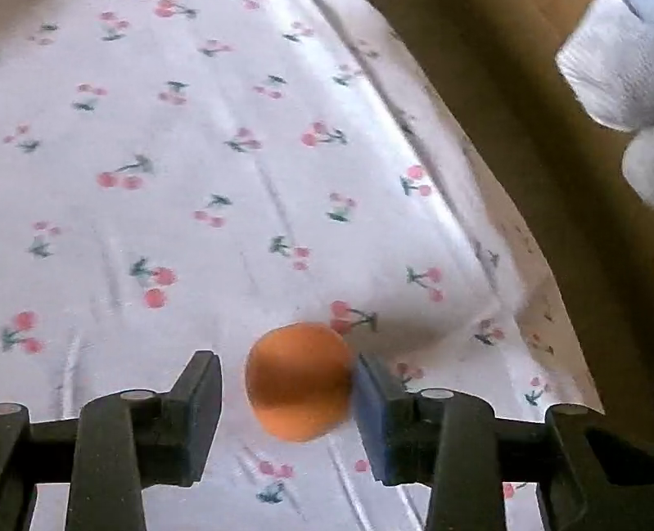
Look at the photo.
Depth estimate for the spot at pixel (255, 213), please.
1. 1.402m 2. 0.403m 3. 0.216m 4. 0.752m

3

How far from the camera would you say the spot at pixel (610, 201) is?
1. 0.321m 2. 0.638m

2

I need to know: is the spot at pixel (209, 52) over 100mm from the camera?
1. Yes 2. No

1

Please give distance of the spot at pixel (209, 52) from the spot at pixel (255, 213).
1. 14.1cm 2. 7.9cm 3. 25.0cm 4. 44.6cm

2

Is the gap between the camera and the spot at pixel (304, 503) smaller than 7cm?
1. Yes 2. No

2

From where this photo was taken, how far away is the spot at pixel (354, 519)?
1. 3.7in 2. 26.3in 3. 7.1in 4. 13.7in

3

